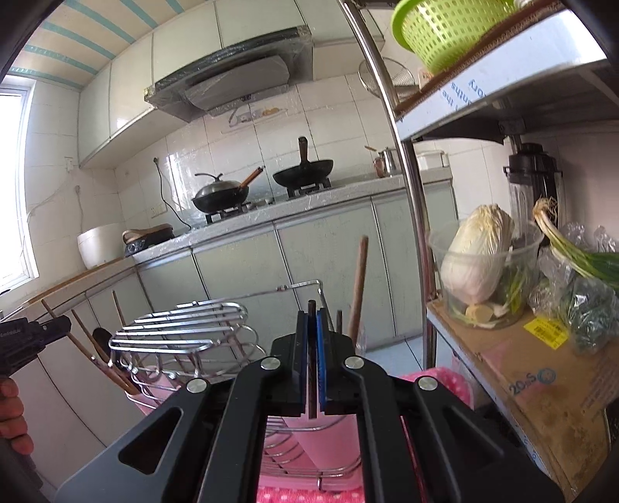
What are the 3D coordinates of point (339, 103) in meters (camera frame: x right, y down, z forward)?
(0.188, -0.977, 1.301)

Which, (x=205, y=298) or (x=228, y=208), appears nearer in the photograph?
(x=205, y=298)

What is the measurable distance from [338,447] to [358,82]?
68.27 inches

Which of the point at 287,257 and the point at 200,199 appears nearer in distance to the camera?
the point at 287,257

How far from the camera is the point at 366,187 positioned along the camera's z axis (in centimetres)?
88.1

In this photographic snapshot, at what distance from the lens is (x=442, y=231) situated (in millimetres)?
436

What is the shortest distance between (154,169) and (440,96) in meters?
1.834

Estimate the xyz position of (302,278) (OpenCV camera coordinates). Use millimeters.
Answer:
(-33, 94, 986)

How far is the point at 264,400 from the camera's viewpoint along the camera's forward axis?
6.5cm

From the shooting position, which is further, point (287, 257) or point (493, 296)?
point (287, 257)

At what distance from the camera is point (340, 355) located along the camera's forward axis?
90mm

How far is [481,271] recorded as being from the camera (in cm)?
30.7

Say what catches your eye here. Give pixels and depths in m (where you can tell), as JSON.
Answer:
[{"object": "rack", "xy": [182, 329]}, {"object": "thin dark chopstick", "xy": [312, 372]}, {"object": "metal shelf post", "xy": [413, 200], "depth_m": 0.444}, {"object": "cabbage tub", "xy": [480, 271], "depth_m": 0.308}, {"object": "brown wooden handle", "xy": [358, 286]}]

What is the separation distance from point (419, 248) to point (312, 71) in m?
1.296

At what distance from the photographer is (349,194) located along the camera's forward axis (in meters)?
0.888

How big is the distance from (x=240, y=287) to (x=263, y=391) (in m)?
0.983

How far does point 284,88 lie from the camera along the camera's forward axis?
49.65 inches

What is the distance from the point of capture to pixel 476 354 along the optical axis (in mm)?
282
